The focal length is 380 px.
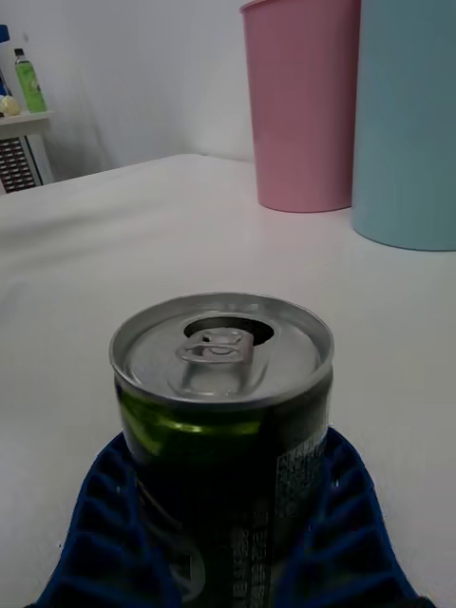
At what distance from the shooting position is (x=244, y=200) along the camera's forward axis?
0.548 m

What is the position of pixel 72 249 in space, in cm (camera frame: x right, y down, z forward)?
(-18.4, -7.0, 45.4)

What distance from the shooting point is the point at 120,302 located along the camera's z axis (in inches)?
12.80

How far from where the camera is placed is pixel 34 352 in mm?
274

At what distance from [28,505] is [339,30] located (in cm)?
45.9

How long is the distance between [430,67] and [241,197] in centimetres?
31.4

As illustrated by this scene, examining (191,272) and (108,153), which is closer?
(191,272)

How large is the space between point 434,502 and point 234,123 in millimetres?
759

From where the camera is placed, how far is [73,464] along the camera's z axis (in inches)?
7.37

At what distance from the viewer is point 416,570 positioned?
0.132 metres

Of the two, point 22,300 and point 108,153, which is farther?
point 108,153

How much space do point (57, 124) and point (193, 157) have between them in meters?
1.306

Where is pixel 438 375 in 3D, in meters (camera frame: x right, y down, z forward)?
(0.123, 0.039, 0.213)

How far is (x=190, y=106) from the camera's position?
33.73 inches

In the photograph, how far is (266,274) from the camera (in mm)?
343

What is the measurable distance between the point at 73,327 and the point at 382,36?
338 millimetres

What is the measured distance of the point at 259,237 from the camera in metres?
0.421

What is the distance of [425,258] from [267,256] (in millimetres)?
144

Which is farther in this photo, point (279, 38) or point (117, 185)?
point (117, 185)

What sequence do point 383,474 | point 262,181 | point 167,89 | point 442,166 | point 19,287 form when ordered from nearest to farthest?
1. point 383,474
2. point 442,166
3. point 19,287
4. point 262,181
5. point 167,89

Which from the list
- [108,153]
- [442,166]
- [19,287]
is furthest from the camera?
[108,153]

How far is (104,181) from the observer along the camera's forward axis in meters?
0.773

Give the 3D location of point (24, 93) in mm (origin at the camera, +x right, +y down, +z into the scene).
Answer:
(-762, -814, 1406)
